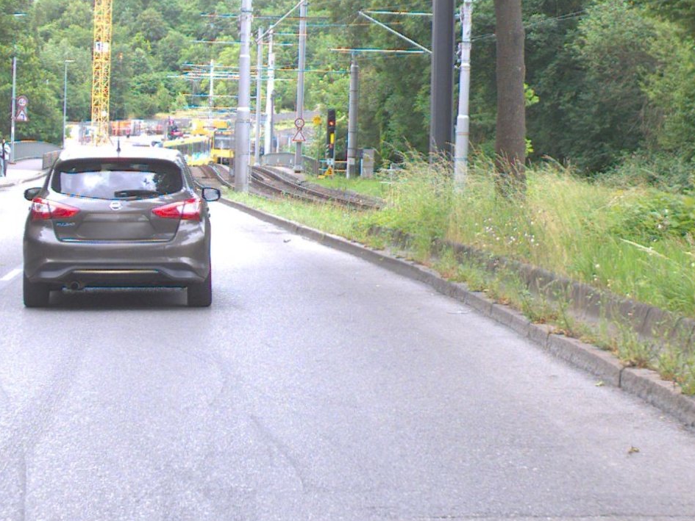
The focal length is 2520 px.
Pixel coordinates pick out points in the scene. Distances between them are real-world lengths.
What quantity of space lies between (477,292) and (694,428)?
11380 mm

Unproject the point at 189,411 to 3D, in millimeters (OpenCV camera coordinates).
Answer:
(-913, 864, 14564)

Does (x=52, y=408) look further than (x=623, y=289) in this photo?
No

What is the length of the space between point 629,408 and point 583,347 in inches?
134

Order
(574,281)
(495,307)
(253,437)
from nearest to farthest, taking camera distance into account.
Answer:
(253,437) < (574,281) < (495,307)

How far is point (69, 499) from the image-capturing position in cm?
1085

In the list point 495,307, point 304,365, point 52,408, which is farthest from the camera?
point 495,307

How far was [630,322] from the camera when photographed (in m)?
17.4

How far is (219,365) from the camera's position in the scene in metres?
17.7

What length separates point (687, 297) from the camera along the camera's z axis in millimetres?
17059

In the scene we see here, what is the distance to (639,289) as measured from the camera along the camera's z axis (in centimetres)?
1944

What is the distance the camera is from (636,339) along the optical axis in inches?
679

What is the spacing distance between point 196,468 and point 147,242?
10.5 m

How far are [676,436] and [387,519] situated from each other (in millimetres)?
3305

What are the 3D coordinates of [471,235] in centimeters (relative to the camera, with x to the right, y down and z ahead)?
(149, -30, 3048)

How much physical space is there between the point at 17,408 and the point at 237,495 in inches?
142

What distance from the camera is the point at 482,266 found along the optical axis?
2620 centimetres

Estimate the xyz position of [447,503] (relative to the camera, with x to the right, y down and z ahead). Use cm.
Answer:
(43, 105, 1098)

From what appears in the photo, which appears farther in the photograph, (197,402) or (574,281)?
(574,281)

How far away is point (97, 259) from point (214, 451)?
987 cm

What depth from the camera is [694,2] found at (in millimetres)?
69310

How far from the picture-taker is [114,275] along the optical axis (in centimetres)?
2241

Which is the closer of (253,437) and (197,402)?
(253,437)
